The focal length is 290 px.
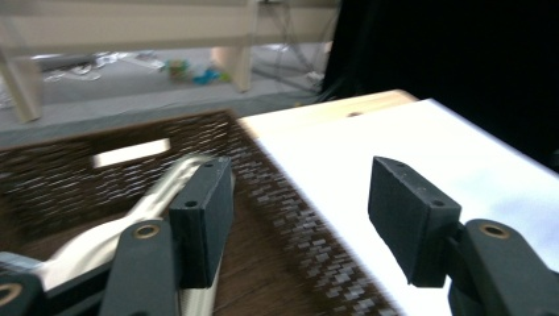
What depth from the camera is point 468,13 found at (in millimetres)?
1102

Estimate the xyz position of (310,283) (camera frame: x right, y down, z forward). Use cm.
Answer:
(3.3, 13.5, 30.6)

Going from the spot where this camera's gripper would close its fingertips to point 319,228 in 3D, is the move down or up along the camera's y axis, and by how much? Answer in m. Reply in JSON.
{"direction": "down", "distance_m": 0.058}

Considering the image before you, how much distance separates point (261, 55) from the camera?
2.525m

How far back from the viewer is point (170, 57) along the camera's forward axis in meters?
2.220

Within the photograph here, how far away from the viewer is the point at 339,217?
423 millimetres

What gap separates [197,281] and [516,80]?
131.0 centimetres

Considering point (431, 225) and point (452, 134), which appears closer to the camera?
point (431, 225)

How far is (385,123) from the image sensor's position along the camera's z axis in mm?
655

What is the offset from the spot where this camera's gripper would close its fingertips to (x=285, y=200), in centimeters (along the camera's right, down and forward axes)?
(-0.3, 3.8, 19.6)

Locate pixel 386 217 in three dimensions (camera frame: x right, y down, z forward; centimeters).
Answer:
(3.5, 1.9, 9.3)

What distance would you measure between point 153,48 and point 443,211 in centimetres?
175.1

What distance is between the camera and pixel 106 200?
14.18 inches

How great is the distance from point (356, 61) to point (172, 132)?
4.737ft

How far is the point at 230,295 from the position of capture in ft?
1.017

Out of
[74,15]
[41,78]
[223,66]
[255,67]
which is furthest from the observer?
[255,67]

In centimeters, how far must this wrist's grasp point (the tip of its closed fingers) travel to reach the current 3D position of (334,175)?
38.7

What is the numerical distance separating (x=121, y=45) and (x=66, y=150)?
55.41 inches

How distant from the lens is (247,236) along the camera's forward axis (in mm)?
369

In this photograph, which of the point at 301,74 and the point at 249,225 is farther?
the point at 301,74

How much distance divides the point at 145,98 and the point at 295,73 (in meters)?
1.189

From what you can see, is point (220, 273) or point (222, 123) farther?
point (222, 123)

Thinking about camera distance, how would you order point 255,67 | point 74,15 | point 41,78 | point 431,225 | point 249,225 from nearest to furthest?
1. point 431,225
2. point 249,225
3. point 74,15
4. point 41,78
5. point 255,67

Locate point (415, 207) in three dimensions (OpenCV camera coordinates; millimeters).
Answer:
(37, 13, 77)

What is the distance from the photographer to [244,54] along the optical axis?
1847 millimetres

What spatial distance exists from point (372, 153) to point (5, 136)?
167.0cm

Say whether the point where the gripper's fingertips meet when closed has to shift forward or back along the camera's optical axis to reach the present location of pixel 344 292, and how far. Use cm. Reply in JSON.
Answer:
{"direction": "forward", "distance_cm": 14.5}
